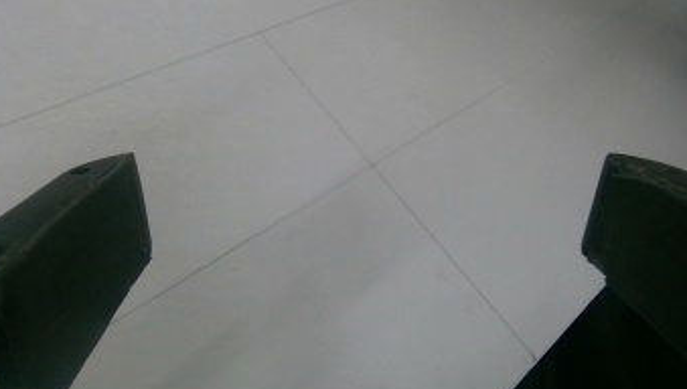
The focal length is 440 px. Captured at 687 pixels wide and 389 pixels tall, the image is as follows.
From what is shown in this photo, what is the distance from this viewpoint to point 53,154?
17.1cm

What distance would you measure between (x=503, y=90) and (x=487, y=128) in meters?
0.033

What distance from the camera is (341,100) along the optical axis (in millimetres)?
219

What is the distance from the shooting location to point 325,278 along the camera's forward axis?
17.3 centimetres

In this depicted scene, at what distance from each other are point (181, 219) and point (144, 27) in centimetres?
10.4

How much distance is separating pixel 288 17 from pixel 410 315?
6.52 inches

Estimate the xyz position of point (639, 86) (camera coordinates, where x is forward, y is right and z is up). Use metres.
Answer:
(0.282, 0.188, 0.069)

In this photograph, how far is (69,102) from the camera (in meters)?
0.184

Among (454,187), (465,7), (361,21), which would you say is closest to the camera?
(454,187)

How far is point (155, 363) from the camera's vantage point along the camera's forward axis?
5.71 inches

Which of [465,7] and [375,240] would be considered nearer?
[375,240]

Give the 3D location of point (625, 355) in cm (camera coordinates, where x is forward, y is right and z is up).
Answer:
(19.0, 12.3, -7.0)

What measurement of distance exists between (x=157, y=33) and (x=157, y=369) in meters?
0.154

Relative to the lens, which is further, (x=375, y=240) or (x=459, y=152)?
(x=459, y=152)

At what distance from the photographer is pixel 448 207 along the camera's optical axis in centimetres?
20.3

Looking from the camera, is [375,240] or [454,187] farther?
[454,187]

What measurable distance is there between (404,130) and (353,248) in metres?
0.070

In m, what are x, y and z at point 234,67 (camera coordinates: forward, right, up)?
(0.212, -0.053, 0.061)

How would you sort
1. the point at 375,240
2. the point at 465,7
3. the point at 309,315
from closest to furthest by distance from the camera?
the point at 309,315
the point at 375,240
the point at 465,7

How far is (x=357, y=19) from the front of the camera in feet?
0.818

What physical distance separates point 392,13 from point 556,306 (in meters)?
0.181

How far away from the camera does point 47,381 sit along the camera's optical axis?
0.202ft

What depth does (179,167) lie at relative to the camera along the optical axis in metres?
0.181
